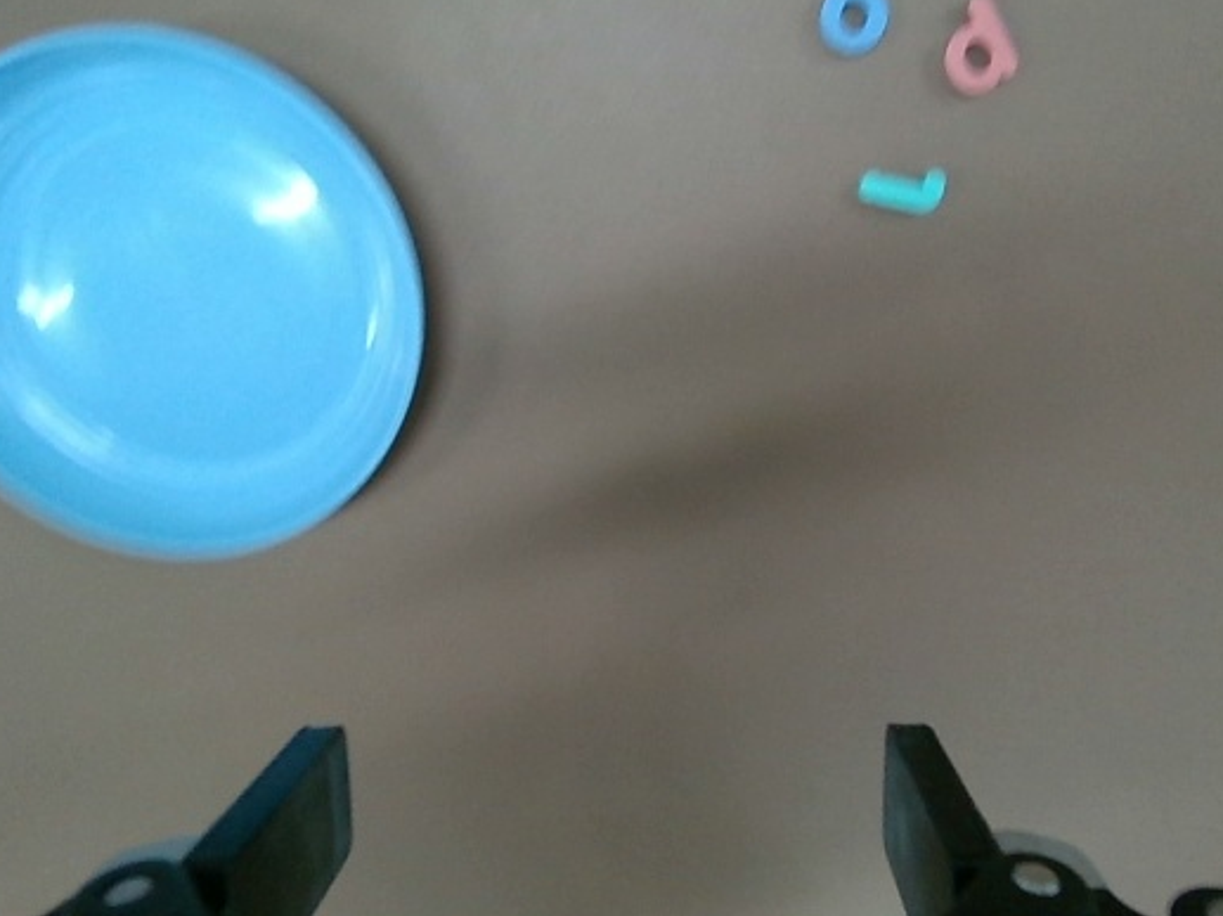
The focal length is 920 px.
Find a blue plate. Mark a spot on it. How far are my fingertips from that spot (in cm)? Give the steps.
Where the fingertips would meet: pixel (619, 745), depth: about 16.4 cm
Blue plate: pixel (166, 287), depth: about 36.0 cm
Forward = object depth - fingertip depth = 36.0 - 16.4 = 19.6 cm
Right of the fingertips: about -19.2 cm
Down from the fingertips: about -10.6 cm
Total distance = sqrt(forward^2 + right^2 + down^2) = sqrt(19.6^2 + (-19.2)^2 + (-10.6)^2) = 29.4 cm
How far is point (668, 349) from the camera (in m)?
0.378
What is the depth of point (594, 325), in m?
0.375
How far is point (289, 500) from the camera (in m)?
0.374
